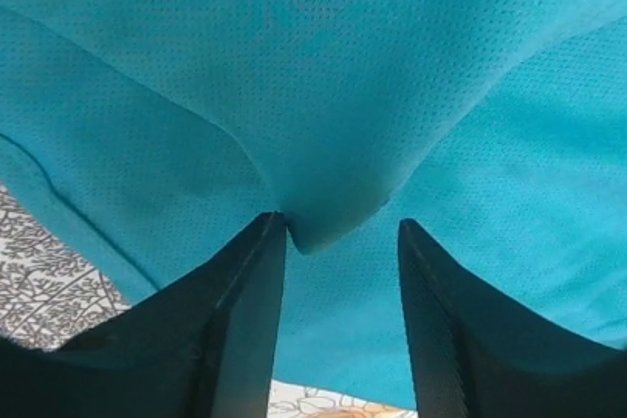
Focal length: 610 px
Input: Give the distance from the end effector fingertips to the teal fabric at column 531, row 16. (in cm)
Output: About 6.7 cm
